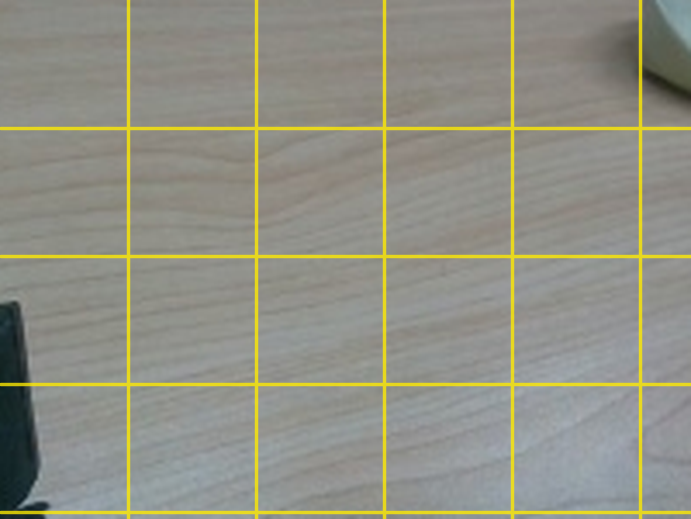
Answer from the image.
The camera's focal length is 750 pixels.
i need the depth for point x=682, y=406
16.2 cm.
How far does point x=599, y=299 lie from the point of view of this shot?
18.5 cm.
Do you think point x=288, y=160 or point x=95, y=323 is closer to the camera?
Point x=95, y=323.
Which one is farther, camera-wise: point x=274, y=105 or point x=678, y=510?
Point x=274, y=105.
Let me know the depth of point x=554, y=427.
15.5 cm.
